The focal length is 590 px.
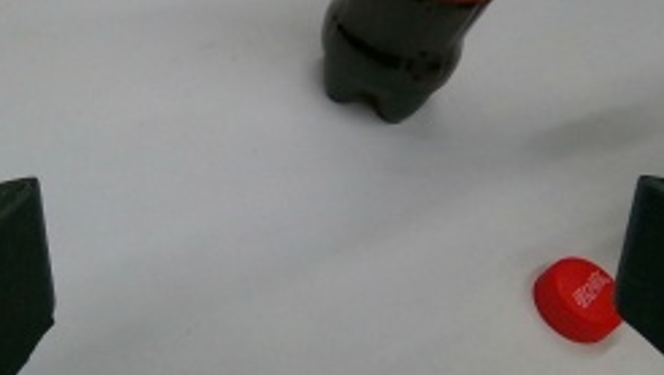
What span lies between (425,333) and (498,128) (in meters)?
0.122

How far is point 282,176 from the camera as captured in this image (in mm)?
224

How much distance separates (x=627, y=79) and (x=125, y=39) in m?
0.274

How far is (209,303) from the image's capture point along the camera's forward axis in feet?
0.597

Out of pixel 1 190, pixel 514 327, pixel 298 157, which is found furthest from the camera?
pixel 298 157

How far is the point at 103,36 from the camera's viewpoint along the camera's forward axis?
24.5 cm

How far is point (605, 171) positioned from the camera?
0.924 ft

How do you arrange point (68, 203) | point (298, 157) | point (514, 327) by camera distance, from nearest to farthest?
point (68, 203), point (514, 327), point (298, 157)

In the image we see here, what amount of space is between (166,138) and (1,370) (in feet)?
0.501

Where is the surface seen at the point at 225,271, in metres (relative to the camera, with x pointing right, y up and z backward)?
(-0.035, -0.028, -0.191)

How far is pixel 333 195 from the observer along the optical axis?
0.226 metres

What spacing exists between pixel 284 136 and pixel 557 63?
7.02 inches

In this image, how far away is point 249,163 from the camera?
8.82 inches

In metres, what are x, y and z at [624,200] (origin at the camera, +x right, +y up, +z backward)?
(0.131, -0.006, -0.270)

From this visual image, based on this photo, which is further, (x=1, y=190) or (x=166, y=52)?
(x=166, y=52)

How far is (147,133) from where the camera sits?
218 mm

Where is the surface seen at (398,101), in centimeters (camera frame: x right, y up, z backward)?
(2.8, 3.7, -25.2)

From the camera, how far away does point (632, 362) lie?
212mm

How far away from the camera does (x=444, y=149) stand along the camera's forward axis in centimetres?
26.0

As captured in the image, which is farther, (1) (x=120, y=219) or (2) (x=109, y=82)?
(2) (x=109, y=82)

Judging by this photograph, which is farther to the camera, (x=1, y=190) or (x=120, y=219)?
(x=120, y=219)

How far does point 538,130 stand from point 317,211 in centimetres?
13.1

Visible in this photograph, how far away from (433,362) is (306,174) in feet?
0.276
